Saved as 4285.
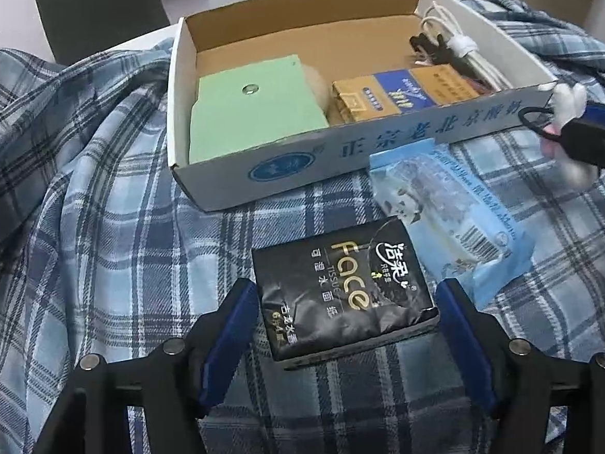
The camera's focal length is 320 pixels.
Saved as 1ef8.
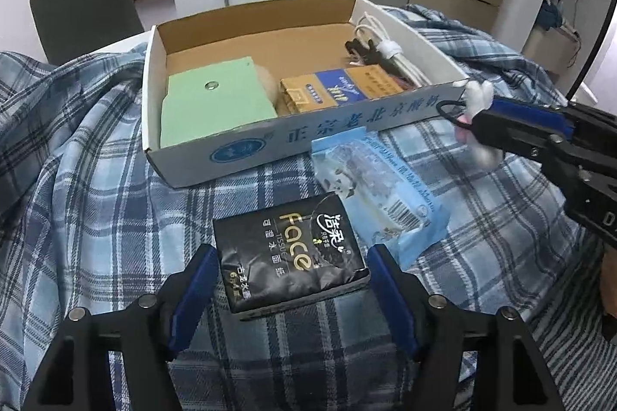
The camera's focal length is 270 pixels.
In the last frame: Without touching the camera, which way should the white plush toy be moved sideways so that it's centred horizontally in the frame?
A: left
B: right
A
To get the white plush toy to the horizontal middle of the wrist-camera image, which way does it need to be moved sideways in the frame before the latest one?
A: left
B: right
A
